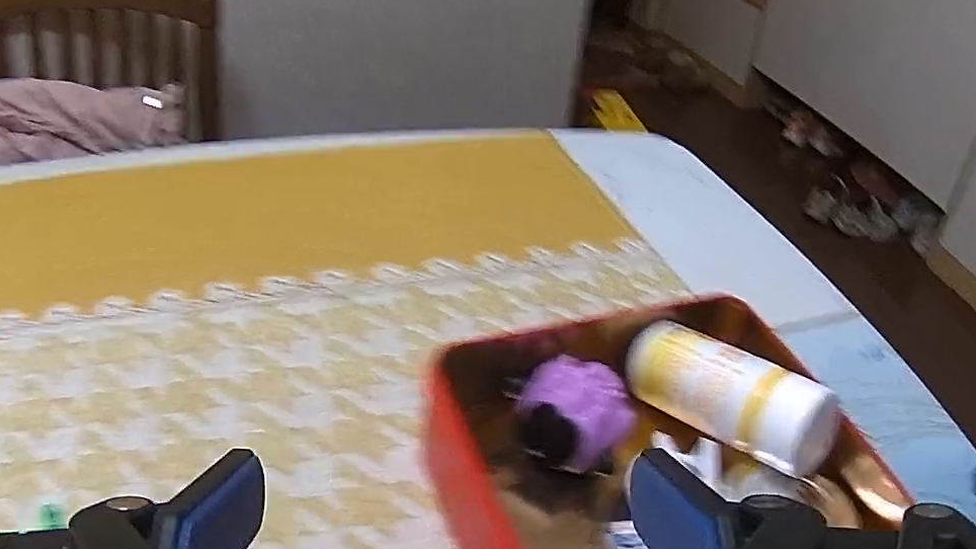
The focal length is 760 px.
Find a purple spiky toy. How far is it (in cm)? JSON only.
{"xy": [578, 407], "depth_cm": 33.7}
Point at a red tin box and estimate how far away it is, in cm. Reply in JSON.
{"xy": [457, 478], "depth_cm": 31.0}
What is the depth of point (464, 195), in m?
0.562
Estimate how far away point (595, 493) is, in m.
0.359
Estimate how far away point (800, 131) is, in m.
2.408
